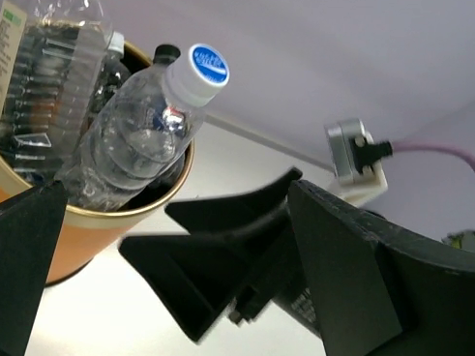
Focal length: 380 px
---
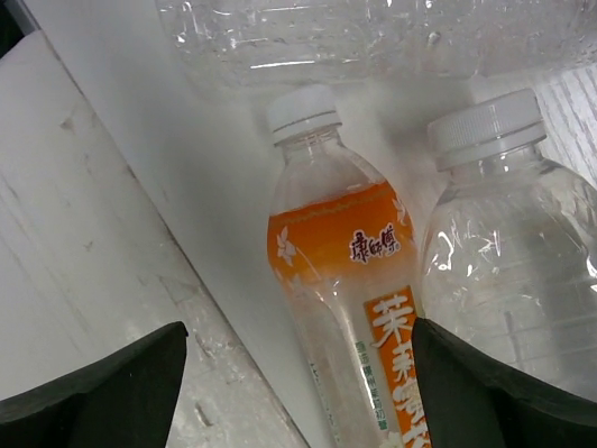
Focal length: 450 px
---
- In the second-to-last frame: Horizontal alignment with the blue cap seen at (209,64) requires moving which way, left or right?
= right
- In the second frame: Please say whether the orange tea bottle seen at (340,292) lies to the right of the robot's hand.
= Yep
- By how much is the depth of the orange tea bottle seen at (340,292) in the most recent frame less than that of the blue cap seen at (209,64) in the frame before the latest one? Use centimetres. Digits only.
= 4.3
